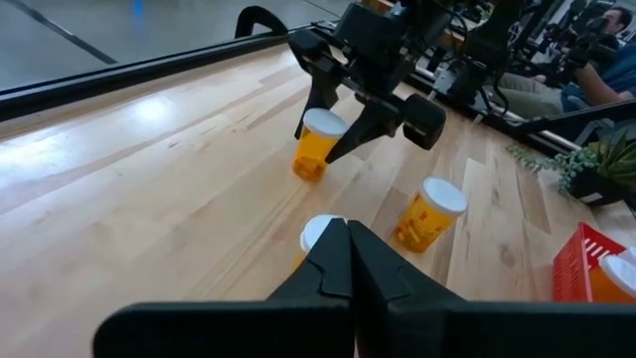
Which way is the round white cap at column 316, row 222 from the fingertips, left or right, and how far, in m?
left: 0.013
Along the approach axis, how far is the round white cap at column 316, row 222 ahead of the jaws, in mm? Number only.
99
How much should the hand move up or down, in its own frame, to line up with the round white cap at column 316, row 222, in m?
down: 0.045
